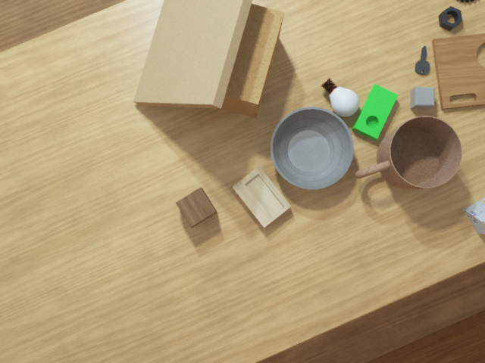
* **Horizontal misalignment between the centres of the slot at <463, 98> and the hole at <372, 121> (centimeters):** 12.7
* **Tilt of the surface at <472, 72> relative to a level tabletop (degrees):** 0
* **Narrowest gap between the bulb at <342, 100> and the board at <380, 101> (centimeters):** 0.7
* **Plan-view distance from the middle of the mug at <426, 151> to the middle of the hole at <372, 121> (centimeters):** 6.8
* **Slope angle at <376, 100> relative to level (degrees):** 0
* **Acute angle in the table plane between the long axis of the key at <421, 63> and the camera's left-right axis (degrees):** 81
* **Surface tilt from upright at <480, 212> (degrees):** 27
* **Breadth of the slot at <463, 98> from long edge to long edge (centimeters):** 1.1
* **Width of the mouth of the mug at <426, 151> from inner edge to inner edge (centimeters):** 8.5
